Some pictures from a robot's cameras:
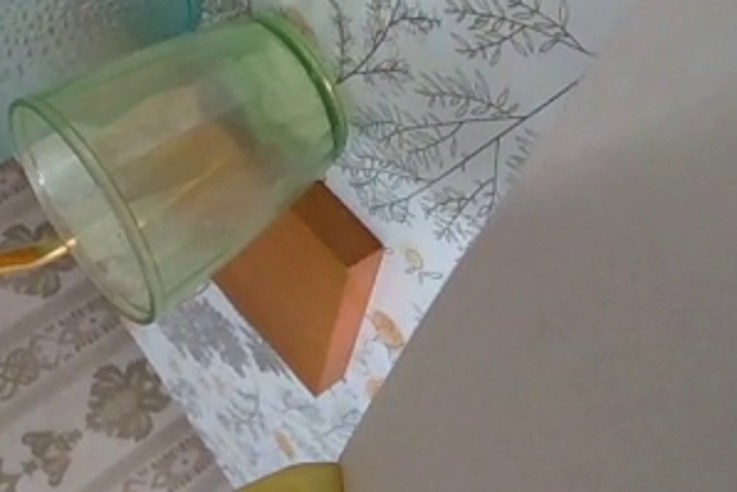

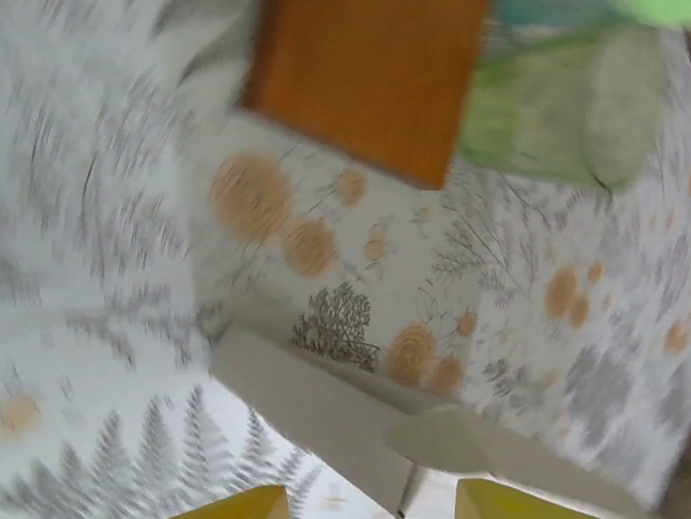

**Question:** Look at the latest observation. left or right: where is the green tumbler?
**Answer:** Right

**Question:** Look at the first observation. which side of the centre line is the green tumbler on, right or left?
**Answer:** Left

